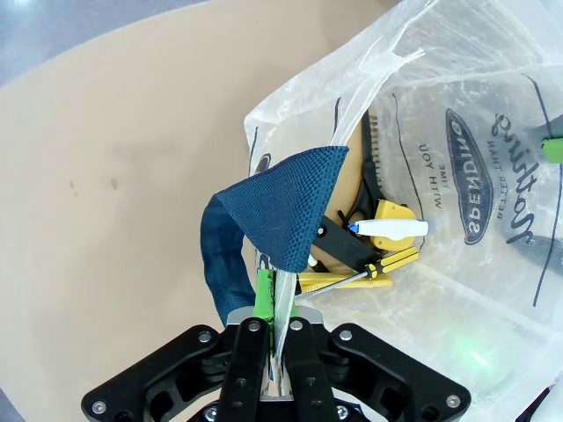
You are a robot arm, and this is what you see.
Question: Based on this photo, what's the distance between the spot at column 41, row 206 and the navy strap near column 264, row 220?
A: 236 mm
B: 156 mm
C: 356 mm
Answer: C

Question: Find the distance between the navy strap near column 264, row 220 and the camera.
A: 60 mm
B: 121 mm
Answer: B

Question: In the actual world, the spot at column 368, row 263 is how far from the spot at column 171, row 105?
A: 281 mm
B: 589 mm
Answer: A

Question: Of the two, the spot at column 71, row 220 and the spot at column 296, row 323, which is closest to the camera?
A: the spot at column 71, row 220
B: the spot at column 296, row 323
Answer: B

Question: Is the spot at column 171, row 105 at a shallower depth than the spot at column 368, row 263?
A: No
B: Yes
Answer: A

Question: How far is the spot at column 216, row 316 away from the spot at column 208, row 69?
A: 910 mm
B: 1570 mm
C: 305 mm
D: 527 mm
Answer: C

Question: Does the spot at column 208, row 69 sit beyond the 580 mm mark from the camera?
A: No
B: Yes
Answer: A

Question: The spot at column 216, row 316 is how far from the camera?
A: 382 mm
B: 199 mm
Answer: A

